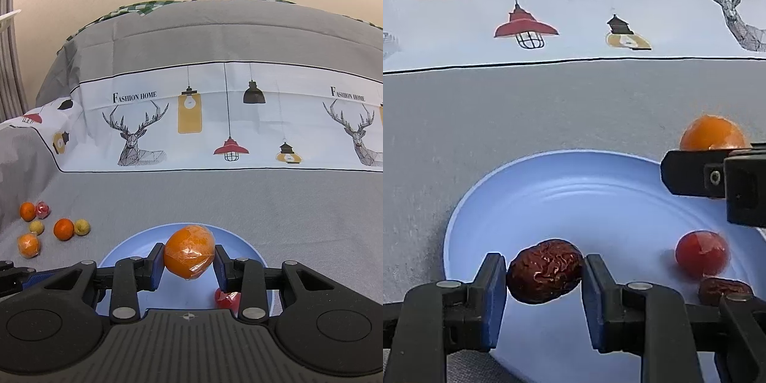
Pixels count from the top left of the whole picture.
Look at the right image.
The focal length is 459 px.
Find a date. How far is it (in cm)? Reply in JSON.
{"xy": [545, 271], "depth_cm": 14.1}
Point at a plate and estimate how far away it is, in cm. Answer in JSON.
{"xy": [462, 235], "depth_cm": 24.8}
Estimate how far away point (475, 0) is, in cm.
53.1
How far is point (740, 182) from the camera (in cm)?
12.6
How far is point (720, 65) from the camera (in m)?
0.579
